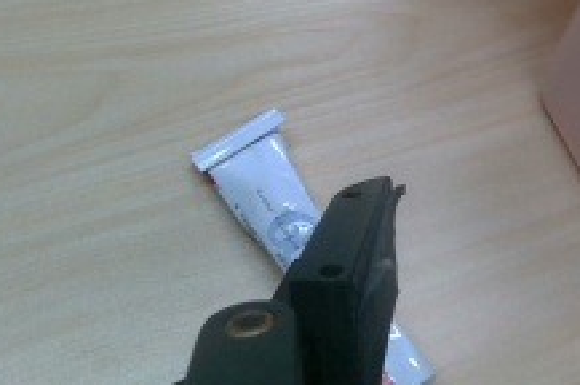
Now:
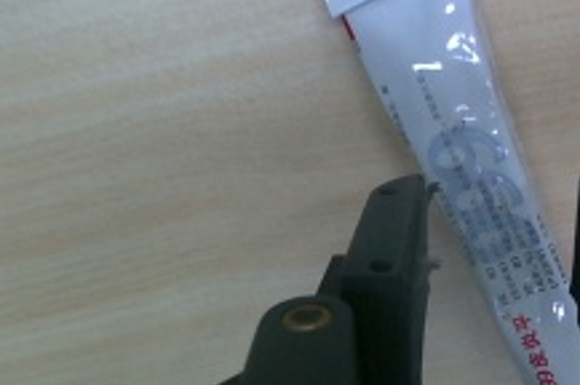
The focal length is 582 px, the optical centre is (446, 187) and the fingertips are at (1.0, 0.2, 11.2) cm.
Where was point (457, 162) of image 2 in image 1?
[288, 233]
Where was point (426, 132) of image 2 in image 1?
[265, 219]
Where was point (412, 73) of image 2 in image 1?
[253, 190]
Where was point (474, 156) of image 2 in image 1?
[298, 229]
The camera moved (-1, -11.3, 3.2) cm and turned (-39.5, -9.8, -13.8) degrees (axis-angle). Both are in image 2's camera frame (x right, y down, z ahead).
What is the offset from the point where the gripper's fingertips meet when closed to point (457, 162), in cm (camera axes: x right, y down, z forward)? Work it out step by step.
Match in image 1: (288, 233)
Lens distortion: small
Corrected for the turn = (288, 233) rotated by (39.5, 9.8, 13.8) degrees = (419, -249)
Disparity in y = -249 − 162 = -411 px
Pixels from centre = -249 − 187 = -436 px
Depth = (focal length × move down − pixels from centre × move ahead) / disparity = (582 × (-11.3) − (-436) × 3.2) / (-411) = (-6576.6 − (-1395.2)) / (-411) = -5181.4 / (-411) = 12.6 cm
Right of the camera = (x − centre x) × depth / focal length = (457 − 446) × 12.6 / 582 = 0.2 cm
Down from the camera = (y − centre y) × depth / focal length = (162 − 187) × 12.6 / 582 = -0.5 cm
Offset = (right, down, depth) − fingertips = (0.2, -0.5, 12.6) − (1.0, 0.2, 11.2) = (-0.8, -0.7, 1.4) cm
If I closed now, would that point be between the fingertips? no
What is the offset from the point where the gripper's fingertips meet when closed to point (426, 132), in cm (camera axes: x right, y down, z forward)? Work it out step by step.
Match in image 1: (265, 219)
Lens distortion: small
Corrected for the turn = (265, 219) rotated by (39.5, 9.8, 13.8) degrees = (395, -276)
Disparity in y = -276 − 132 = -408 px
Pixels from centre = -276 − 187 = -463 px
Depth = (focal length × move down − pixels from centre × move ahead) / disparity = (582 × (-11.3) − (-463) × 3.2) / (-408) = (-6576.6 − (-1481.6)) / (-408) = -5095 / (-408) = 12.5 cm
Right of the camera = (x − centre x) × depth / focal length = (426 − 446) × 12.5 / 582 = -0.4 cm
Down from the camera = (y − centre y) × depth / focal length = (132 − 187) × 12.5 / 582 = -1.2 cm
Offset = (right, down, depth) − fingertips = (-0.4, -1.2, 12.5) − (1.0, 0.2, 11.2) = (-1.4, -1.4, 1.3) cm
If I closed now, would that point be between the fingertips? no
